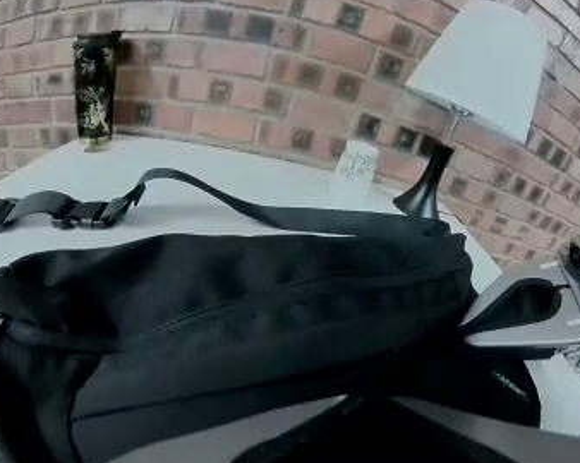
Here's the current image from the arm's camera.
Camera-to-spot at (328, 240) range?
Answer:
17.5 centimeters
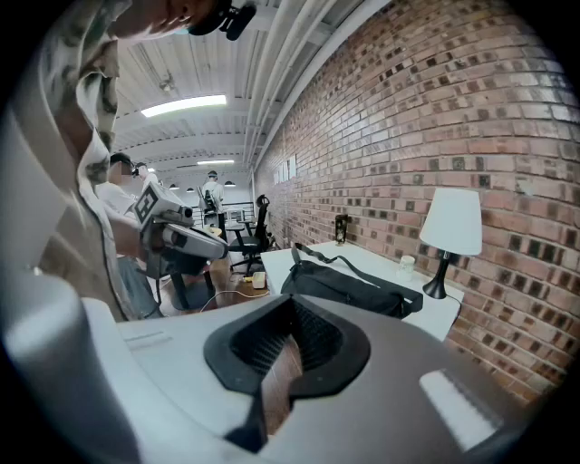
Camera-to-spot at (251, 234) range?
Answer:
226.4 centimeters
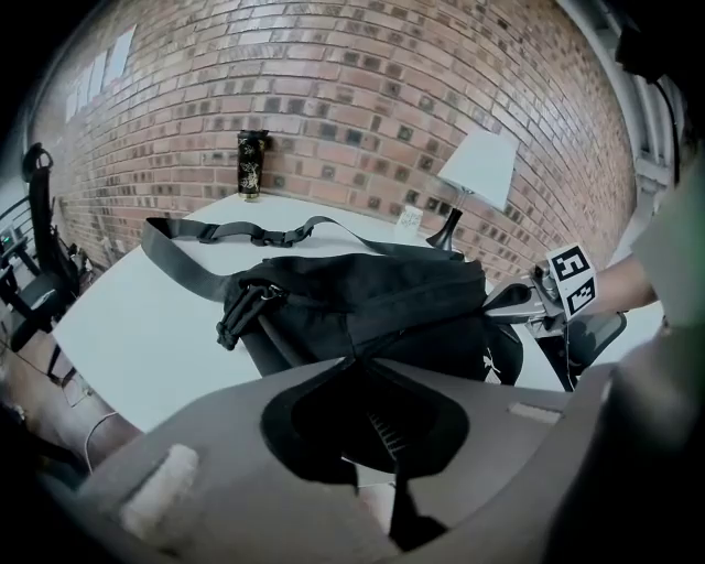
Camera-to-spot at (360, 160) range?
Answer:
44.8 centimeters
